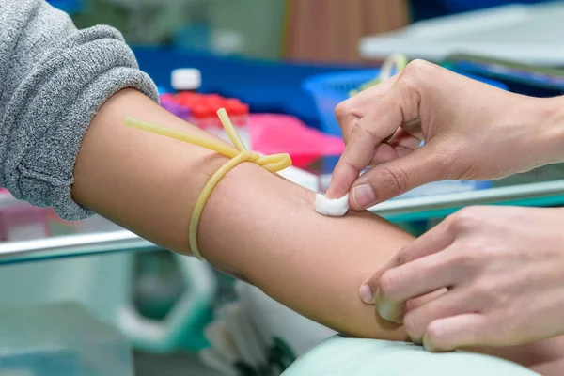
Determine whether the blue plastic basket is located at a distance greater than 60 centimetres from the camera. True or false?
true

The spot at pixel (228, 210) and the spot at pixel (57, 307): which of them is farther from the lens?
the spot at pixel (57, 307)

Compute the depth of the yellow rubber tourniquet in camera coordinates. Roughly is fine. Write numbers in words.
seventy-five centimetres

